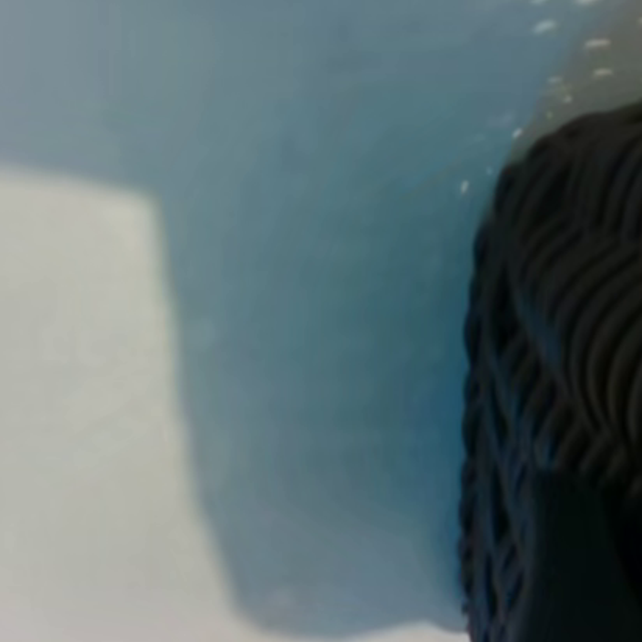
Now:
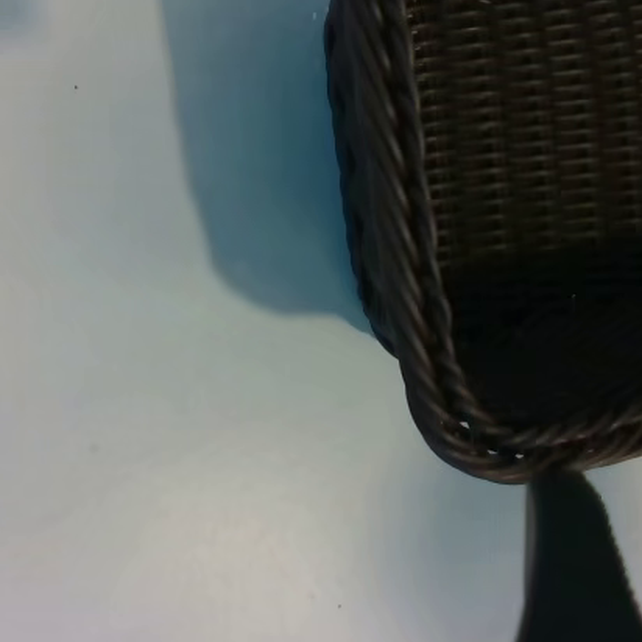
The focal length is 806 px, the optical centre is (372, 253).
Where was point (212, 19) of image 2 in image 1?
out of view
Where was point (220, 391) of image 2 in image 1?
out of view
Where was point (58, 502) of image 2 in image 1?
out of view
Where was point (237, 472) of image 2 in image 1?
out of view
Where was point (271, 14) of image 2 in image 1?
out of view
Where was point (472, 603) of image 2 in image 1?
out of view
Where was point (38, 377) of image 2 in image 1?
out of view
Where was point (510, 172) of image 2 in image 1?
out of view
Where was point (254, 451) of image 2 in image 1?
out of view
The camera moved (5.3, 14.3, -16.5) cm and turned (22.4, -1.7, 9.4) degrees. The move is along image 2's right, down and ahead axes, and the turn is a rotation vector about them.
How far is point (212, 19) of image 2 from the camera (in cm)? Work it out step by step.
Match in image 1: out of view, so can't triangulate
Estimated depth ≈ 18.1 cm
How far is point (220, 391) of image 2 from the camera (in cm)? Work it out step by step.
Match in image 1: out of view, so can't triangulate
Estimated depth ≈ 18.7 cm
